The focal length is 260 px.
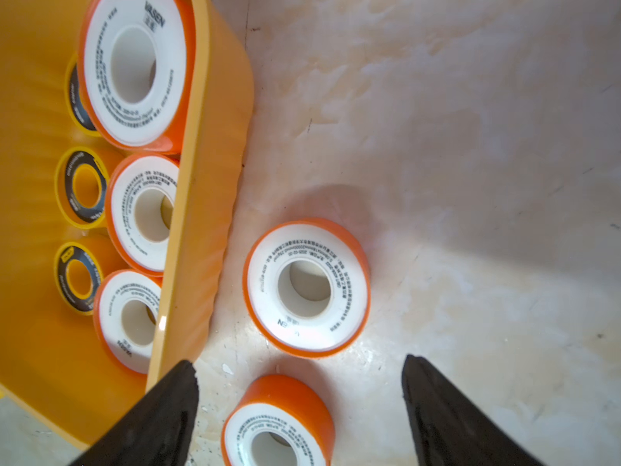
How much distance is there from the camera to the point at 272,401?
0.161 m

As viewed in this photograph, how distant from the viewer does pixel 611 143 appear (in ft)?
0.399

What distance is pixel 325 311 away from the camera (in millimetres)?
142

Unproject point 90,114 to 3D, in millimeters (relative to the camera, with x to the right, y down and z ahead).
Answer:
(-119, -59, 135)

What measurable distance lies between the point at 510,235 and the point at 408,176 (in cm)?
5.7

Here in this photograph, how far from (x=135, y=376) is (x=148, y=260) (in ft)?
0.256

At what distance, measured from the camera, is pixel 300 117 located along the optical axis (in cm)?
15.4

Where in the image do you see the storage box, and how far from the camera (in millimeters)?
(210, 181), 124 millimeters

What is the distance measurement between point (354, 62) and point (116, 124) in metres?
0.132

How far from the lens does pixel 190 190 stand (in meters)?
0.108

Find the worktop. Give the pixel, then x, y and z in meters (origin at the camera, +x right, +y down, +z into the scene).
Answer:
(460, 162), at (0.078, -0.034, 0.137)

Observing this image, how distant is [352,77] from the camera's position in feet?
0.473

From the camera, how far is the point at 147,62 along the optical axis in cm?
13.2

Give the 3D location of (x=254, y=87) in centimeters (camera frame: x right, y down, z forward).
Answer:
(-3.5, -8.4, 15.9)

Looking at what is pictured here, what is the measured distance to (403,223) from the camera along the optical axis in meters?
0.148

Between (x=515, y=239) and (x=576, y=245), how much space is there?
0.025m

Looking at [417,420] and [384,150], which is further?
[384,150]
